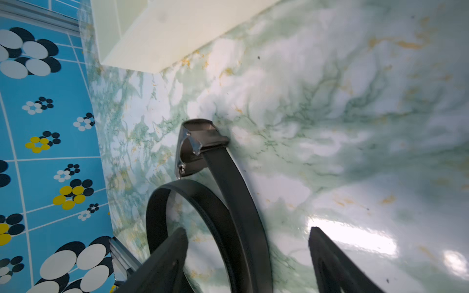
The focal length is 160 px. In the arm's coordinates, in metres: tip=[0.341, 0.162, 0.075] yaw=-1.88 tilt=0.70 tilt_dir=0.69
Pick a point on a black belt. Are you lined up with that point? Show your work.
Black belt: at (236, 193)
Going straight down, the gripper lands at: (286, 196)
Gap right in the picture ≈ -0.044 m
Gap up in the picture ≈ -0.003 m
Picture right, in the arm's axes = (cos(yaw), sin(yaw)) = (cos(-1.88), sin(-1.88)) = (-0.304, -0.953)
Picture up, in the arm's axes = (-sin(yaw), cos(yaw)) = (0.953, -0.304)
Move = gap right × picture right + gap up × picture up = -0.044 × (-0.304, -0.953) + (-0.003) × (0.953, -0.304) = (0.011, 0.043) m
New position = tip + move = (0.341, 0.162) + (0.011, 0.043) = (0.352, 0.205) m
Length of the move = √(0.011² + 0.043²) = 0.044 m
Lined up (within 0.02 m)? 0.044 ≥ 0.02, so no
